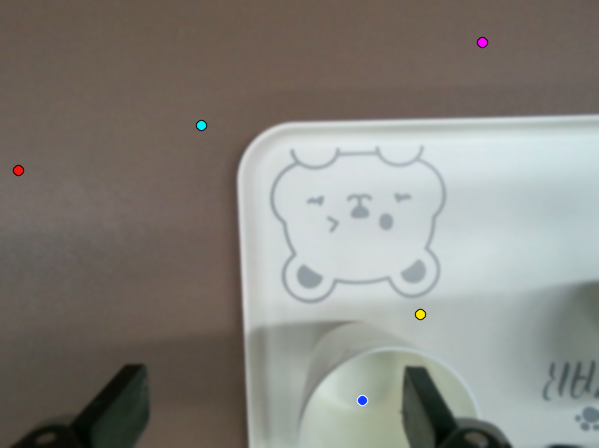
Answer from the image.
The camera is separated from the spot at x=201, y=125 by 25.5 cm.
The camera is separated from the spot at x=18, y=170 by 25.2 cm.
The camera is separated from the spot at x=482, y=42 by 26.0 cm.
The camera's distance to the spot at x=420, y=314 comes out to 25.9 cm.
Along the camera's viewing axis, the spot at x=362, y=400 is 25.7 cm out.
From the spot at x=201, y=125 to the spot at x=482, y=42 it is 17.5 cm.
